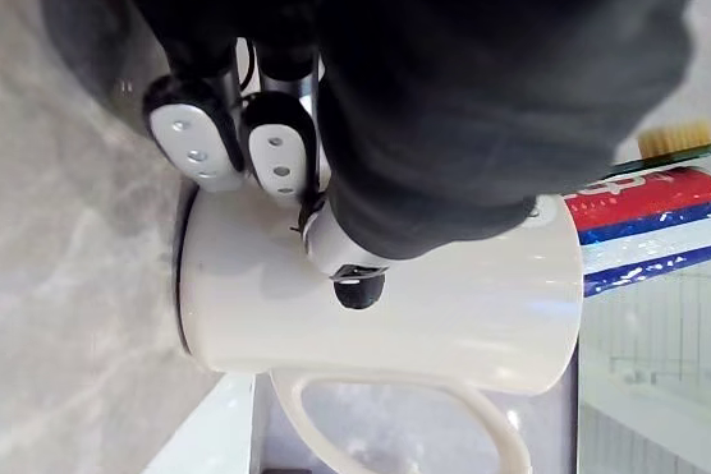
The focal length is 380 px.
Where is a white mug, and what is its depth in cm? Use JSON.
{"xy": [473, 316], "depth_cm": 14.4}
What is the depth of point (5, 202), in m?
0.074
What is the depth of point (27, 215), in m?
0.079
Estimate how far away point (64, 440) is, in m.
0.097
